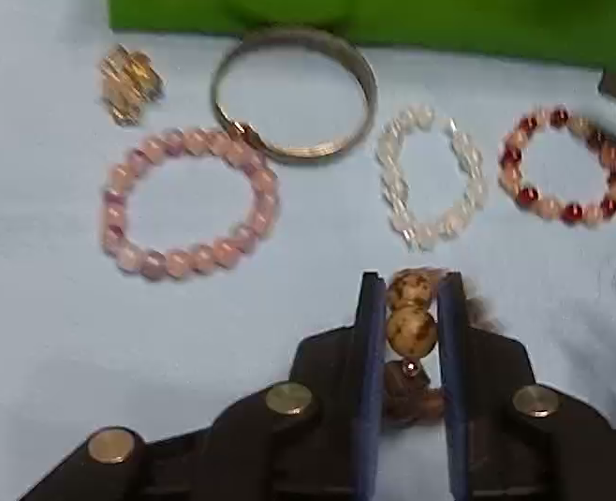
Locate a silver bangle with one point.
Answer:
[293,95]

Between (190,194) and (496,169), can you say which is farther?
(496,169)

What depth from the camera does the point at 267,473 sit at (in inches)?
2.79

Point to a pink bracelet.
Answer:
(190, 200)

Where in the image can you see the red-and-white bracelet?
[563,163]

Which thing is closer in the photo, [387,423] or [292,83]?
[387,423]

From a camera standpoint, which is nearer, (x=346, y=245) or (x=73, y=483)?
(x=73, y=483)

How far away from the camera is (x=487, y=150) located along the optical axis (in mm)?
212

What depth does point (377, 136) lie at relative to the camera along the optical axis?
20.7 cm

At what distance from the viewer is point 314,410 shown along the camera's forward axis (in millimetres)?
82

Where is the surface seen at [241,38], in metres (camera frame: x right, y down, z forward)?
(-0.028, -0.083, 0.218)

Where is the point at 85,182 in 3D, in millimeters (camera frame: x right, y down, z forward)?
(-74, -20, 180)

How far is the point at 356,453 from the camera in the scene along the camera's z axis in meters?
0.076

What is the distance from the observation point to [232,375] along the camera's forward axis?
16.2 centimetres

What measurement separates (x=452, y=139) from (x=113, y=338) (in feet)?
0.463

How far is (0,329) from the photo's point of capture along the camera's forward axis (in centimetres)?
15.5

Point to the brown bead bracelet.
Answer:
(411, 329)

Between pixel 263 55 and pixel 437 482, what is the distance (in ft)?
0.540

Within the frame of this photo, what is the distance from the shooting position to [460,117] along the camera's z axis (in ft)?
0.715

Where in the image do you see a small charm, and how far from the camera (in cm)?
(129, 83), 18.7 cm

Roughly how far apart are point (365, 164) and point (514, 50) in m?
0.096

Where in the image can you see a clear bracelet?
[432,174]

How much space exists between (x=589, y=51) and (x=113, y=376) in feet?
0.786
